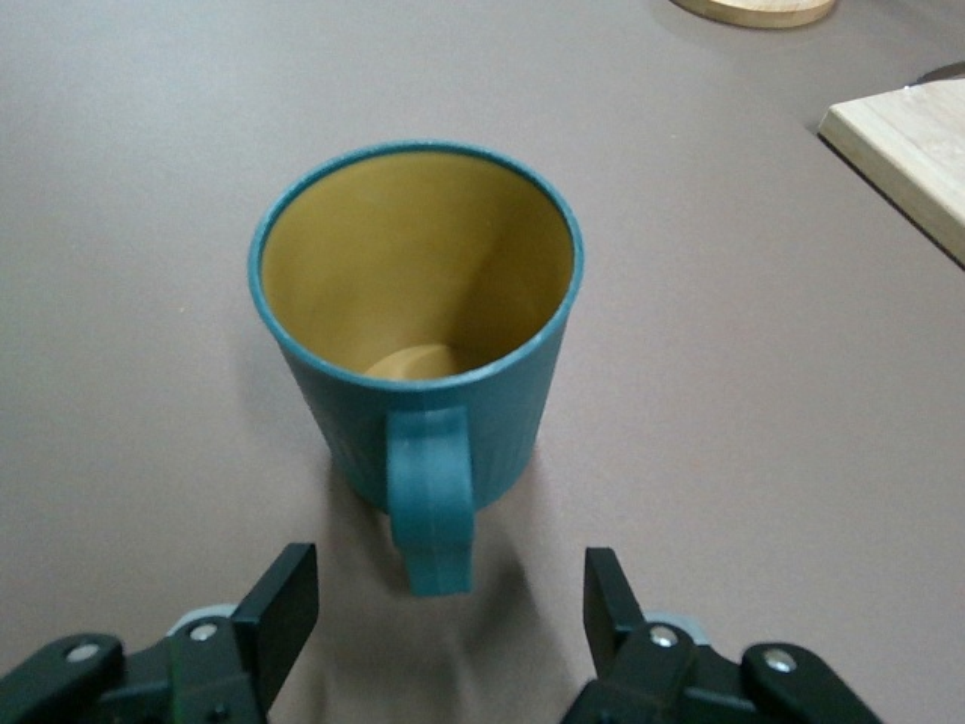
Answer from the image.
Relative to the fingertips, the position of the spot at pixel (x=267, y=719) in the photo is lower.
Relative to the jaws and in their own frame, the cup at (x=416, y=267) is 0.014 m left, 0.093 m up and 0.046 m forward.
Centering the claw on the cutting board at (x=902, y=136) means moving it 0.235 m right and 0.174 m up.
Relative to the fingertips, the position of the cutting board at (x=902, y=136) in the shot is higher.
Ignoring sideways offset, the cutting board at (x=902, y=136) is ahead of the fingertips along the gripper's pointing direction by 0.166 m.
